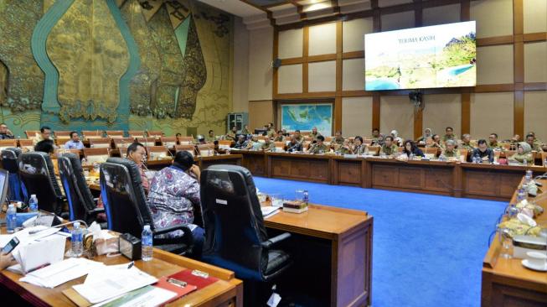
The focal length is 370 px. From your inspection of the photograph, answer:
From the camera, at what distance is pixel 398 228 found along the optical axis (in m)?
4.54

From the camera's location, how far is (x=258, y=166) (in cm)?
929

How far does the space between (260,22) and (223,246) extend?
13779 millimetres

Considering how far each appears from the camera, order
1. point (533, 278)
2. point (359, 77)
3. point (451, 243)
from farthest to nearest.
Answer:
point (359, 77) → point (451, 243) → point (533, 278)

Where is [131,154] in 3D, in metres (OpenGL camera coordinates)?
(-1.40, -0.01, -3.69)

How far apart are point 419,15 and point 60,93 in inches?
421

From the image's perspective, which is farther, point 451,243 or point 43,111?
point 43,111

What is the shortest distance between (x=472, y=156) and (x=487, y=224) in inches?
97.0

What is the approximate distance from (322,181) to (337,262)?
6.09 metres

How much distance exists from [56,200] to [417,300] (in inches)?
111

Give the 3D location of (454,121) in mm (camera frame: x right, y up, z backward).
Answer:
(5409, 964, -11180)

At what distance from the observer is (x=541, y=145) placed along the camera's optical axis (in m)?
8.90

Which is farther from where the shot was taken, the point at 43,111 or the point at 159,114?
the point at 159,114

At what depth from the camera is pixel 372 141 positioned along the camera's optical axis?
10.5 m

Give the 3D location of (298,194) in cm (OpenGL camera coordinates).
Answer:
(21, -34, -314)

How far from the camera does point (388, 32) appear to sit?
11703 mm

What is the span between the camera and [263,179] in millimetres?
8883

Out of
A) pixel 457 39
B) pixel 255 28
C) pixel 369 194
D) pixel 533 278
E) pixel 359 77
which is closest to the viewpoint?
pixel 533 278

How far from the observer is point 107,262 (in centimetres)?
158

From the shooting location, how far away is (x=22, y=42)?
9328mm

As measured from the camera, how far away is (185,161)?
8.52 ft

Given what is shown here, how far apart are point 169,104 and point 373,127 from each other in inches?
279

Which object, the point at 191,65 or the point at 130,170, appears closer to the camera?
the point at 130,170
